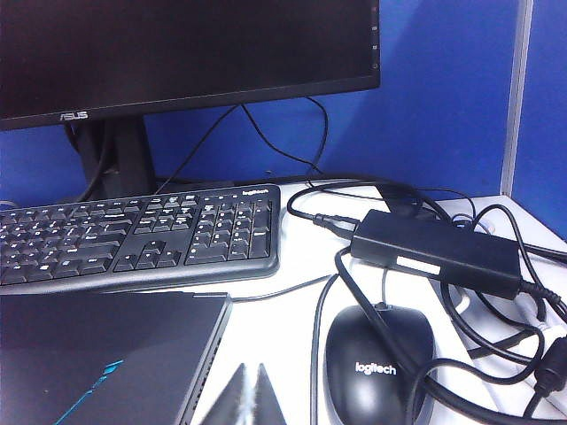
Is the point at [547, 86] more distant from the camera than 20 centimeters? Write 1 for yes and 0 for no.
1

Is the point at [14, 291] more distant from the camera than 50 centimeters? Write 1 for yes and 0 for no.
0

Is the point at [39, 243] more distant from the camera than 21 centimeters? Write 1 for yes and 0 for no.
1

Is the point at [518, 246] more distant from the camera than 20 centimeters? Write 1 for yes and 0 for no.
1

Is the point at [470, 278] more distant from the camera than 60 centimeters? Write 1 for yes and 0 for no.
0

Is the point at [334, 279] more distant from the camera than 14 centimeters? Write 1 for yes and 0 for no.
1

